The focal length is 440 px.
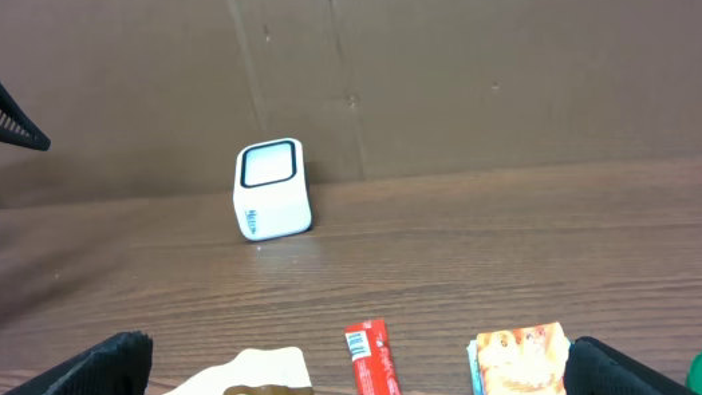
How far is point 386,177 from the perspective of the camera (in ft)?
2.11

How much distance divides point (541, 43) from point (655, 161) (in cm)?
20.6

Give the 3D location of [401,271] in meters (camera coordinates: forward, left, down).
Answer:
(0.428, -0.050, 0.072)

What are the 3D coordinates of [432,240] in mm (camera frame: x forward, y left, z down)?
(468, -88, 46)

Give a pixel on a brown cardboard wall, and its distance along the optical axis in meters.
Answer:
(470, 52), 0.537 meters

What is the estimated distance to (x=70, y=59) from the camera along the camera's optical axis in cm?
68.4

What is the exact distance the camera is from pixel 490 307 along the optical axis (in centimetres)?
35.9

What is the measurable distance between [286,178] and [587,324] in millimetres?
351

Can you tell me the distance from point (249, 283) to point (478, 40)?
39.2 cm

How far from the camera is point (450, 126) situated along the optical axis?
58.5 centimetres

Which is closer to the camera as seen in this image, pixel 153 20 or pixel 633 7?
pixel 633 7

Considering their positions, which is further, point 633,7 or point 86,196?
point 86,196

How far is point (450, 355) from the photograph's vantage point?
32.0cm

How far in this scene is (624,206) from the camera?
452mm

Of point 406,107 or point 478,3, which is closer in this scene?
point 478,3

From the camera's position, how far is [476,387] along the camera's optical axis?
273mm

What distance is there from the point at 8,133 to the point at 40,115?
39.7 centimetres

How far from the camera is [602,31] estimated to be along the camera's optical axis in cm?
49.2
